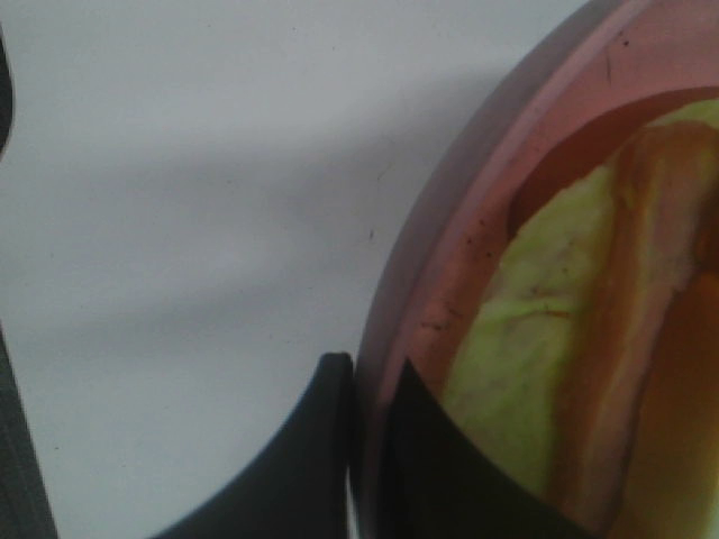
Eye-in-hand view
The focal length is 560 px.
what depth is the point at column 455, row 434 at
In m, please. 0.085 m.
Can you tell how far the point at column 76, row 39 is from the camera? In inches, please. 8.3 in.
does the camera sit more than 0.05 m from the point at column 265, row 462 Yes.
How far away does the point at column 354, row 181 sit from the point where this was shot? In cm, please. 26.7 cm.
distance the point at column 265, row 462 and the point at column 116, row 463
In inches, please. 9.3 in.
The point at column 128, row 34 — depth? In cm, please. 21.5 cm.
